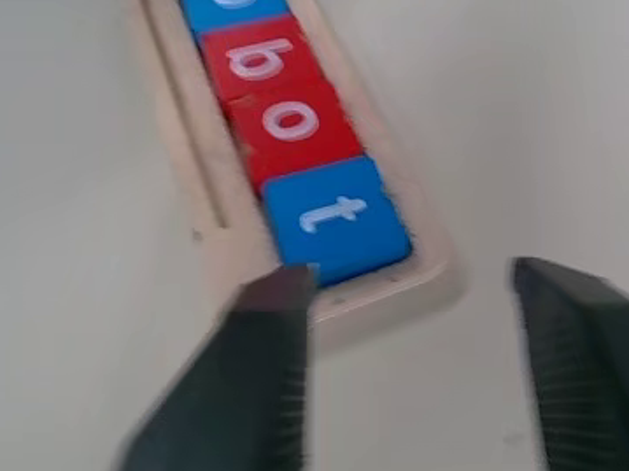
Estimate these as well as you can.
Relative to the camera, pixel (x=377, y=282) sits at a depth of 6.9 in.
The camera is separated from pixel (x=628, y=230) by 7.1 in.
The distance from pixel (x=605, y=408) to pixel (x=146, y=56) is 7.5 in.
The distance from the camera to pixel (x=587, y=139) is 7.9 in.
Looking through the camera, pixel (x=146, y=56) is about 8.8 in away.
How much farther pixel (x=239, y=272) is than pixel (x=605, y=408) from the camera: 4.3 in.
The depth of pixel (x=573, y=239) is 7.1 in.
Taking depth into account, pixel (x=587, y=139) and pixel (x=573, y=239) are 1.5 in apart.
